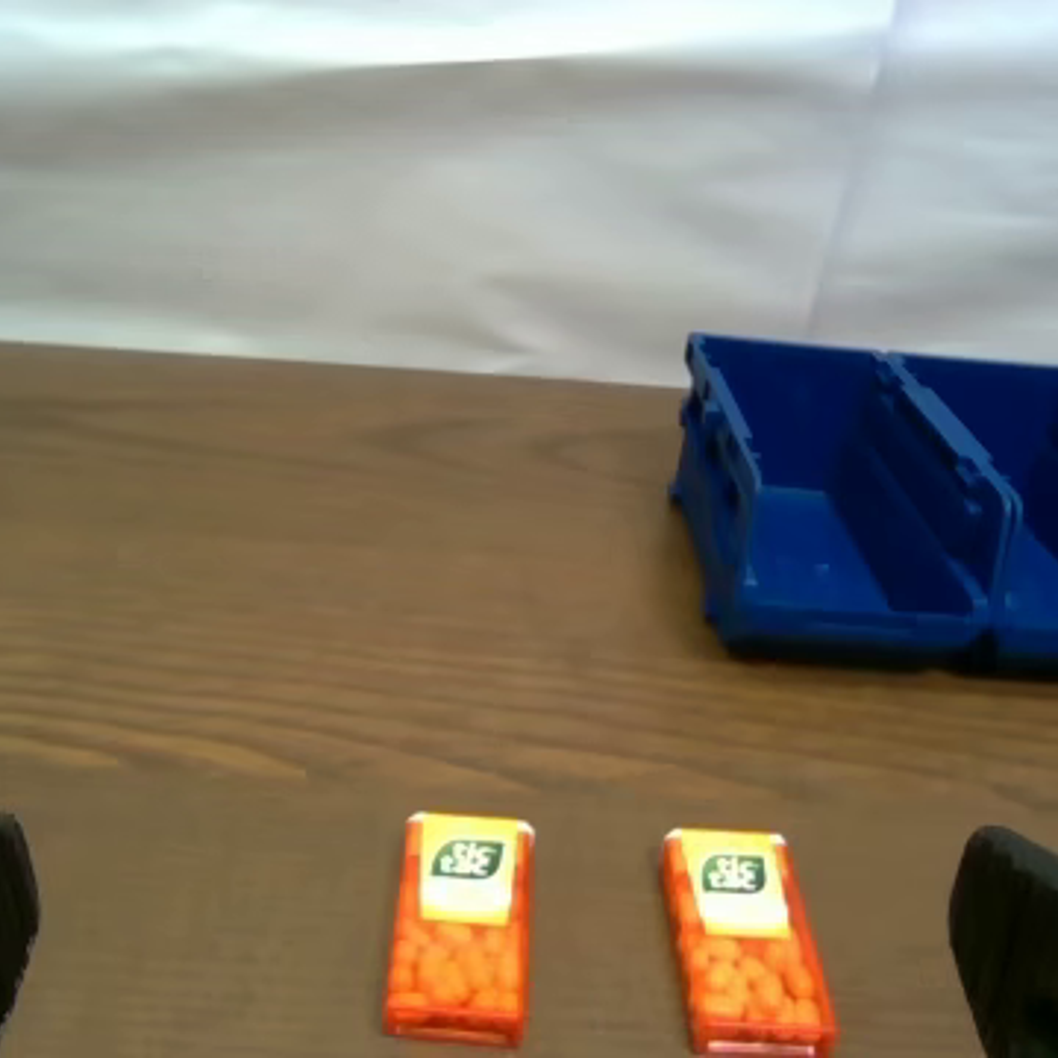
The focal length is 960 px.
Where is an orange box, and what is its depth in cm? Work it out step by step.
Location: (759, 1000)
Edge pixels: (679, 955), (810, 933)
Span in pixels = √((810 - 679)² + (955 - 933)²) = 133 px
Physical span ≈ 3.8 cm
Distance from the camera = focal length · physical span / span in pixels = 960 · 3.8 / 133 = 27.4 cm
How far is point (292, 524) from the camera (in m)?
0.452
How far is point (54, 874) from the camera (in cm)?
28.3
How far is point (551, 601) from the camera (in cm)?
41.5
